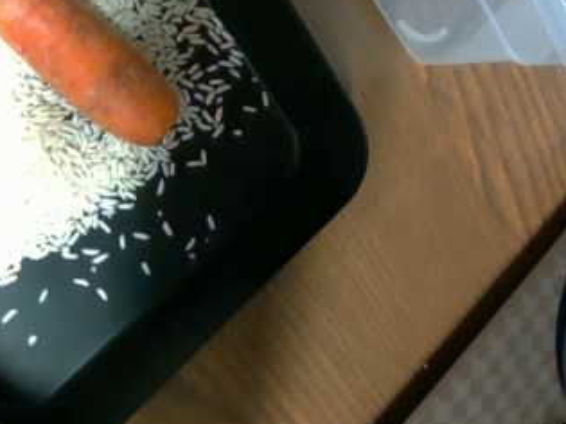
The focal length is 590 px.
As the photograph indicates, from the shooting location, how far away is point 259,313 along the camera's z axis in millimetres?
272

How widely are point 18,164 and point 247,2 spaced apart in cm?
10.4

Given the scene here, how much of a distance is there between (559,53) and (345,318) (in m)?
0.16

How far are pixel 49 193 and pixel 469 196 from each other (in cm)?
22.0

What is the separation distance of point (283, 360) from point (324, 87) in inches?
5.21

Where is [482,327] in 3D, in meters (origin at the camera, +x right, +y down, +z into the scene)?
(0.117, 0.068, 0.339)

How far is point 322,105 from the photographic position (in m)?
0.24

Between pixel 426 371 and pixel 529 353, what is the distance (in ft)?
0.25

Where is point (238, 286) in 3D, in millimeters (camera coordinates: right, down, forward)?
(-18, 30, 229)

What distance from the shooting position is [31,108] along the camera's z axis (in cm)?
21.2

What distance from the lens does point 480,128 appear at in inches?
12.67

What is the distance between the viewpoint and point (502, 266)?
0.35 meters

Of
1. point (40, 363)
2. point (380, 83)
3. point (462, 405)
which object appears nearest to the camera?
point (40, 363)

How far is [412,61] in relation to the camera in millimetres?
293

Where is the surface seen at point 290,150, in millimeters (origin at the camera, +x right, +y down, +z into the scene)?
(3, -27, 264)

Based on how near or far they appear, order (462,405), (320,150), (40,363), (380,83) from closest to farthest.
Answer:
(40,363), (320,150), (380,83), (462,405)

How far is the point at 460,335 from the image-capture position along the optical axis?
1.111ft

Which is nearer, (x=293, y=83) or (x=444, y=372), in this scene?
(x=293, y=83)

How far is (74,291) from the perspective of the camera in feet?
0.75

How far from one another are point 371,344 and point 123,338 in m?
0.13

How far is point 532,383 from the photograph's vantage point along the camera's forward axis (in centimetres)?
36.5

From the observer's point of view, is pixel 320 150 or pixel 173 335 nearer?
pixel 173 335

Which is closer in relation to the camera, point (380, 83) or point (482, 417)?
point (380, 83)
